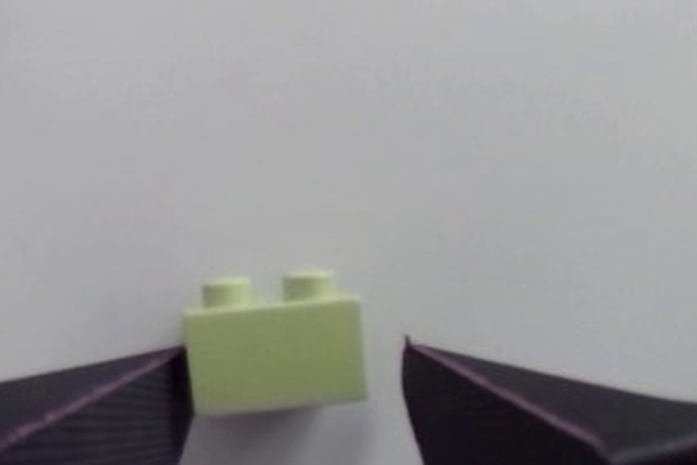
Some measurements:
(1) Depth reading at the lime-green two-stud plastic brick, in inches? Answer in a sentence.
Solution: I'd say 3.5 in.
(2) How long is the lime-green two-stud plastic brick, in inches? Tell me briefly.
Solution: close to 1.2 in
